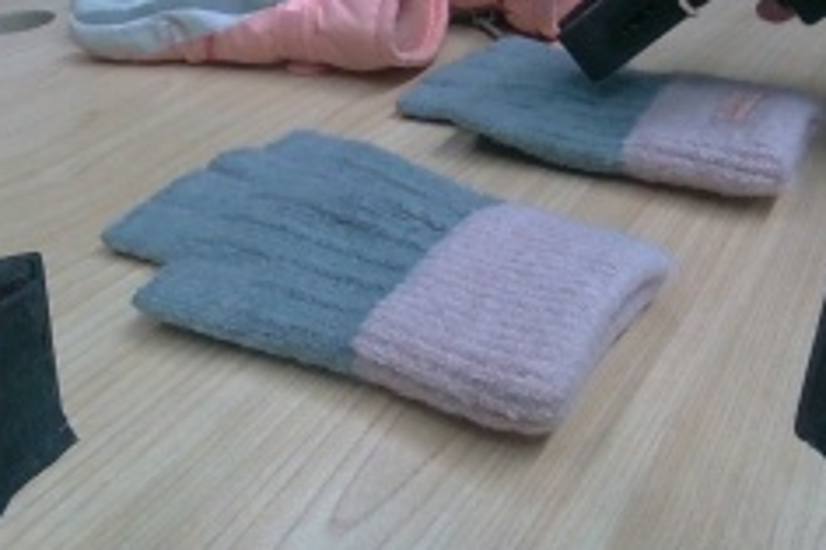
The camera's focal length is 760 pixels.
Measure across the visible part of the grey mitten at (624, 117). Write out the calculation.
True size ≈ 14.8 cm
Edge pixels: (426, 79), (800, 152)
Size in pixels = √((800 − 426)² + (152 − 79)²) = 381 px
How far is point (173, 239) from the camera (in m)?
0.23
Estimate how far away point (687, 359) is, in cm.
19.2
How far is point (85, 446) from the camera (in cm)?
17.6
